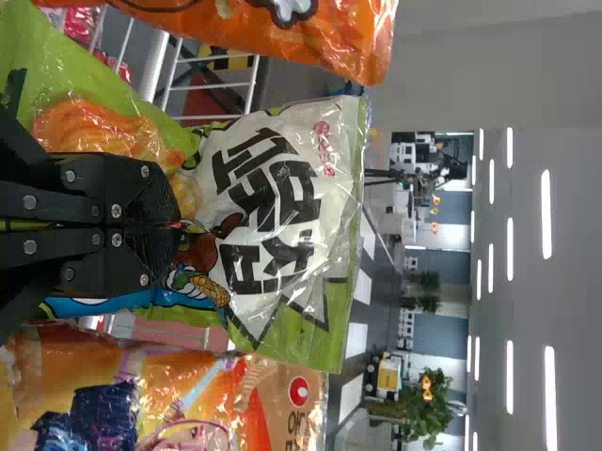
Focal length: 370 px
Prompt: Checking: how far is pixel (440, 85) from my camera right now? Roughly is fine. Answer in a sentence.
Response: Pixel (440, 85) sits about 1751 mm away.

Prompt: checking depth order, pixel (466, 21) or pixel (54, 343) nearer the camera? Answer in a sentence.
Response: Pixel (54, 343) sits closer.

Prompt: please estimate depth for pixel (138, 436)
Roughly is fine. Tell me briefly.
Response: 170 mm or so.

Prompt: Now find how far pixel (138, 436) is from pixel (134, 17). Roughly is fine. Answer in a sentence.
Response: That's roughly 243 mm.

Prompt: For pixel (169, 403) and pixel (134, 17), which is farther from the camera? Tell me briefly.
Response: Farther: pixel (134, 17)

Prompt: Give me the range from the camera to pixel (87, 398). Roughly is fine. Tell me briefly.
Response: Estimated at 166 mm.

